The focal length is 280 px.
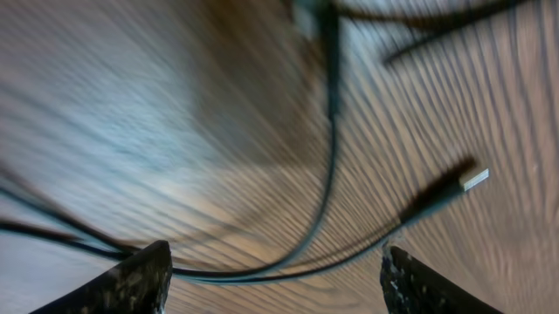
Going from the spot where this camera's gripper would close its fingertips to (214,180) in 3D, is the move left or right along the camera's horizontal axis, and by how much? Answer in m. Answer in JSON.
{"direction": "left", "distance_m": 0.030}

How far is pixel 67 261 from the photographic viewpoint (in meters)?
0.15

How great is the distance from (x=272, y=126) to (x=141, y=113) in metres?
0.05

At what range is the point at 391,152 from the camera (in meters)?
0.13

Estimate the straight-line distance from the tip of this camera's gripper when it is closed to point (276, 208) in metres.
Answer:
0.05

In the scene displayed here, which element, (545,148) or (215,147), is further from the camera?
(545,148)

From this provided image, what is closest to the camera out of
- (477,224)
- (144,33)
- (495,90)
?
(144,33)

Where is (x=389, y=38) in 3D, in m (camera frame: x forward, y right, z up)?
(0.101, 0.039, 0.043)

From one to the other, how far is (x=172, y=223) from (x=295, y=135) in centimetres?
8.0

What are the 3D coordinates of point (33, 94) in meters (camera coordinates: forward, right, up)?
(0.098, -0.086, 0.022)

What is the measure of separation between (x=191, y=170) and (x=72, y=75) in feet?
0.18

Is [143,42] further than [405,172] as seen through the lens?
No

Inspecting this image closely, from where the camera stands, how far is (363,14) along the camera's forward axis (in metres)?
0.10

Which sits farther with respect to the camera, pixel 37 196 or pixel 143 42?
pixel 37 196

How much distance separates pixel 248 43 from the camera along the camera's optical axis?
96 mm

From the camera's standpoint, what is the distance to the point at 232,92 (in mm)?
107

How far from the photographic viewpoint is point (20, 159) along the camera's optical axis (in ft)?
0.37

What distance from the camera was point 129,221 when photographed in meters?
0.14

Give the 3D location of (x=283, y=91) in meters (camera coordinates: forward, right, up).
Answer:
(0.109, 0.001, 0.026)

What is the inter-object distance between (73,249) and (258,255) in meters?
0.10

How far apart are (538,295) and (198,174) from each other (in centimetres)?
33.1

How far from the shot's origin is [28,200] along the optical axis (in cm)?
12.6

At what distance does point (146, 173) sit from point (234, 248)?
0.07 meters

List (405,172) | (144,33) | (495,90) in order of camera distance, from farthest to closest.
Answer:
(405,172), (495,90), (144,33)

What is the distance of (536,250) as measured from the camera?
0.21 m

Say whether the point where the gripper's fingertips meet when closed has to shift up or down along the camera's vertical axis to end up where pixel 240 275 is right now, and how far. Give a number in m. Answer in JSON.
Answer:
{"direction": "down", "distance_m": 0.042}

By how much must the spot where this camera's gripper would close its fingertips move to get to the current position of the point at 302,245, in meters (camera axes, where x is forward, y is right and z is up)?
(0.075, 0.014, -0.019)
